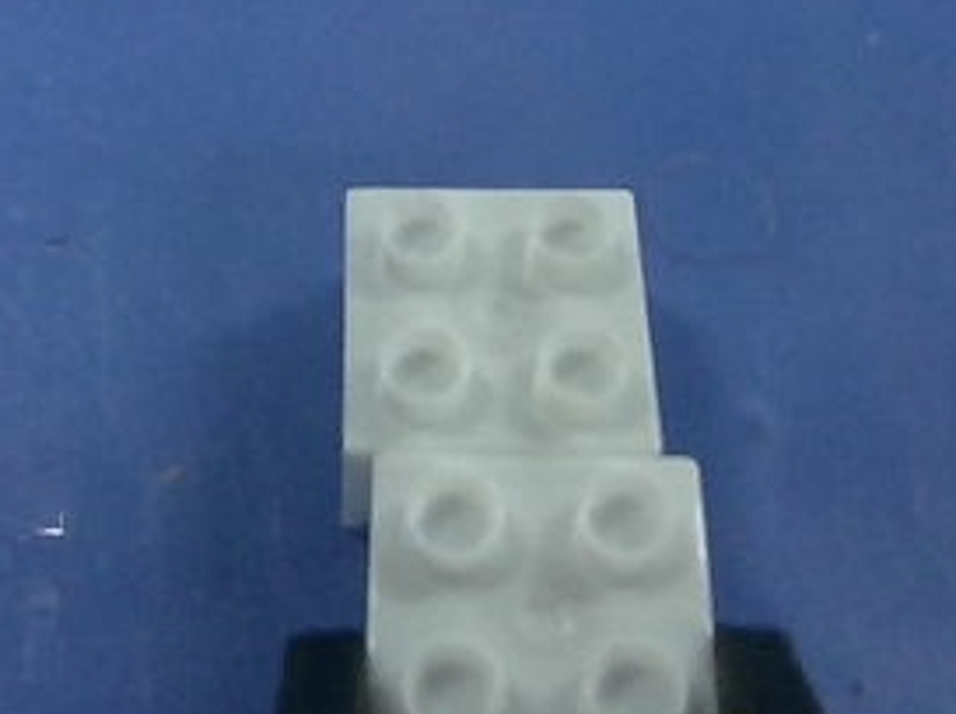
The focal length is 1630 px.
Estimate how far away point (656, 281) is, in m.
0.197
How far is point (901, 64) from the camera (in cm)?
21.8
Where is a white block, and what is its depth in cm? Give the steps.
Position in the image: (537, 638)
Edge pixels: (369, 647), (709, 647)
Span in pixels = 709 - 369 = 340 px
True span ≈ 3.1 cm
Depth = focal length · true span / span in pixels = 1630 · 3.1 / 340 = 14.9 cm
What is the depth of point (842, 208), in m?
0.204
